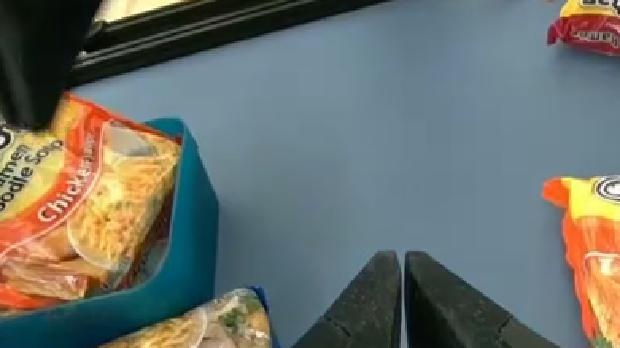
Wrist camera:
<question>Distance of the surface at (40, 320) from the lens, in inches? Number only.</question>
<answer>9.9</answer>
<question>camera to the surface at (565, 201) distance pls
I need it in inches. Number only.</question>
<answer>10.5</answer>
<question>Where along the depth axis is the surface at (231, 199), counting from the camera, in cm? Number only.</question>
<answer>36.4</answer>
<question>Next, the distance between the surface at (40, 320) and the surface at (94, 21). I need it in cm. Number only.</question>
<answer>14.2</answer>
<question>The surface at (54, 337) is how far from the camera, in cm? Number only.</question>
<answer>27.0</answer>
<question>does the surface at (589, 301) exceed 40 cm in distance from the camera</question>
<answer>Nope</answer>
